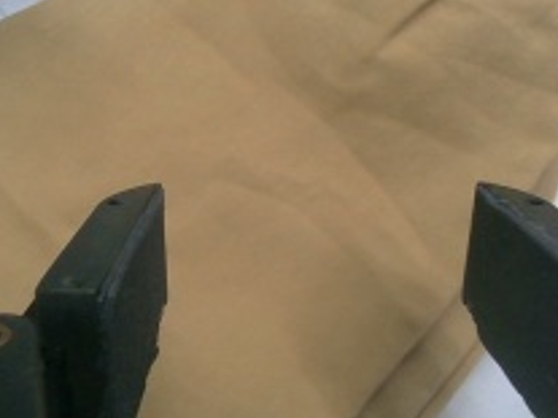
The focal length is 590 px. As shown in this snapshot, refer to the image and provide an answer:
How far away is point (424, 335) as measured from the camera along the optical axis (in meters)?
0.14

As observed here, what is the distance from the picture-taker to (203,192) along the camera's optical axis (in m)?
0.16

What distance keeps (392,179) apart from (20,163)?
11.1 cm

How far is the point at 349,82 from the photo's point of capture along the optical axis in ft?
0.56

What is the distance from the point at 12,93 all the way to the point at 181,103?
6.0 cm

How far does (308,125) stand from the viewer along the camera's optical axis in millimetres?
168

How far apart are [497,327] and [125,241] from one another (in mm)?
55

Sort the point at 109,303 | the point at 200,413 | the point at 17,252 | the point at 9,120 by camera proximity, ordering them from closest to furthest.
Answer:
1. the point at 109,303
2. the point at 200,413
3. the point at 17,252
4. the point at 9,120

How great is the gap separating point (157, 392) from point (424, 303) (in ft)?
0.22

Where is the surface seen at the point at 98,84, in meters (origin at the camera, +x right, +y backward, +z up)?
(-0.058, -0.184, 0.040)

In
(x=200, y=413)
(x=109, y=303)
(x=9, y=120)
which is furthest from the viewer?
(x=9, y=120)

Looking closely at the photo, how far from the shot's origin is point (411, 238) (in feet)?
0.49

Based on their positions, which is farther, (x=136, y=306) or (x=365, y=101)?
(x=365, y=101)

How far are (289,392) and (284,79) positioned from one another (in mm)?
89

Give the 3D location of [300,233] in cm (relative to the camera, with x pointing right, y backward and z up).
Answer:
(0.6, -15.3, -0.6)

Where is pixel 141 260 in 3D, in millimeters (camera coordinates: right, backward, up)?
(-20, -83, -7)

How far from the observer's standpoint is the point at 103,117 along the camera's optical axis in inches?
7.04

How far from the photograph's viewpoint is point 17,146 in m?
0.18

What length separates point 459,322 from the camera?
0.468 ft

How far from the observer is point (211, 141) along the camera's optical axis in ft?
0.55

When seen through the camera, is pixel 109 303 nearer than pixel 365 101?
Yes

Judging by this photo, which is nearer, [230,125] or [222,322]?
[222,322]

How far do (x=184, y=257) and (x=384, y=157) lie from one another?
6.1cm
